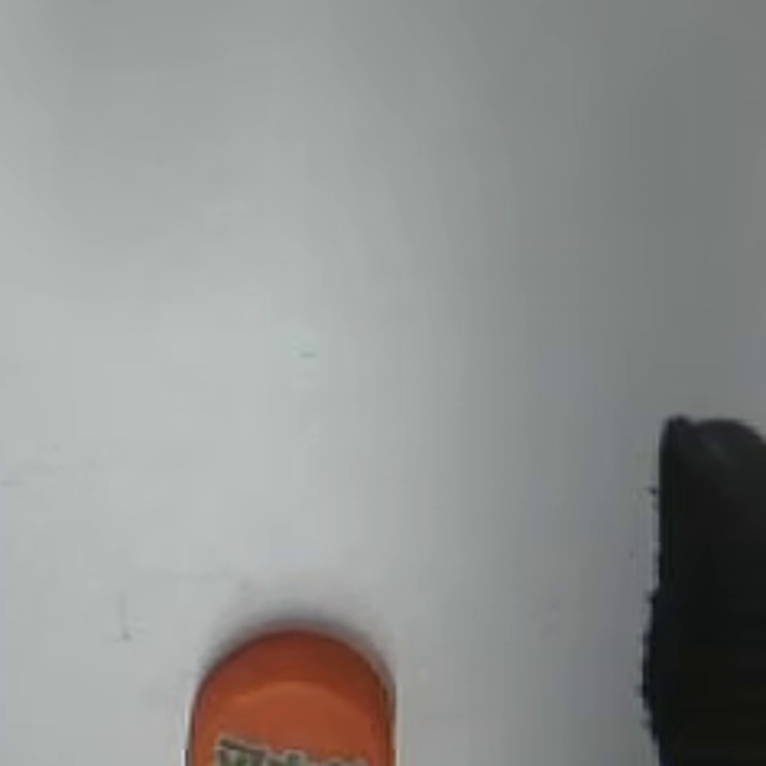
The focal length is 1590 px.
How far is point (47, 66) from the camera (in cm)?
20.7
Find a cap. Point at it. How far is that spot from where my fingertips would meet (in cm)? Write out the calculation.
Where the fingertips would meet: at (310, 557), depth ≈ 12.1 cm
Cap: at (293, 741), depth ≈ 21.6 cm
Ahead = object depth − fingertip depth = 21.6 − 12.1 = 9.5 cm
Right of the fingertips ≈ -0.3 cm
Down from the fingertips ≈ 4.5 cm
Distance = √(ahead² + right² + down²) = √(9.5² + (-0.3)² + 4.5²) = 10.5 cm
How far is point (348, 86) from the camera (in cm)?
20.6
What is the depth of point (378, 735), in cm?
21.7
